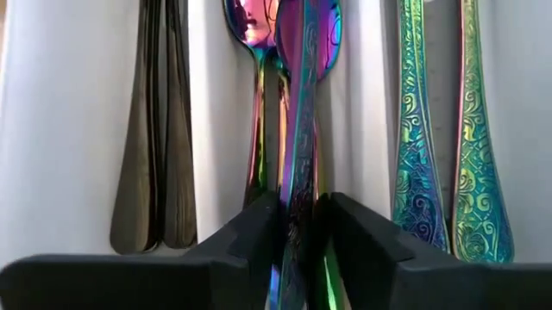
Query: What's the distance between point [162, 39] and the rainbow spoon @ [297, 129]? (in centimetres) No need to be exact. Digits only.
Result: 8
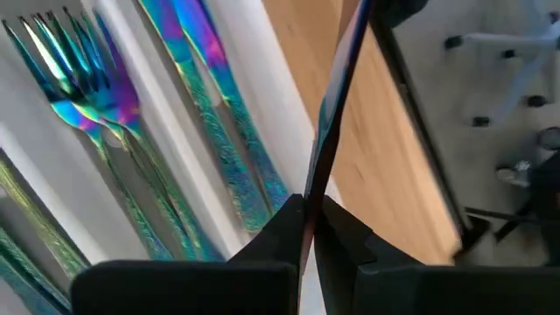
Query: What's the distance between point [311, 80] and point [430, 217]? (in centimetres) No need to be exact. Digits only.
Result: 16
